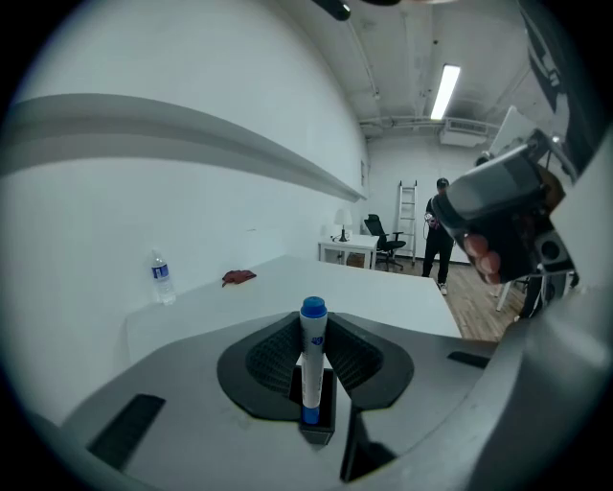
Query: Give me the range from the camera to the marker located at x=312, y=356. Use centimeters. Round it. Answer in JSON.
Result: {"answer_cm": 9}
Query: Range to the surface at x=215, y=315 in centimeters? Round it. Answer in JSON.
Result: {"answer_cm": 38}
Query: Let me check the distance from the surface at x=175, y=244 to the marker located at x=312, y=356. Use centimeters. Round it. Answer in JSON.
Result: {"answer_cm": 60}
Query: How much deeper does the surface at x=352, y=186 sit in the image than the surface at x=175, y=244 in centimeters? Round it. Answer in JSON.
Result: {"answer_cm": 151}
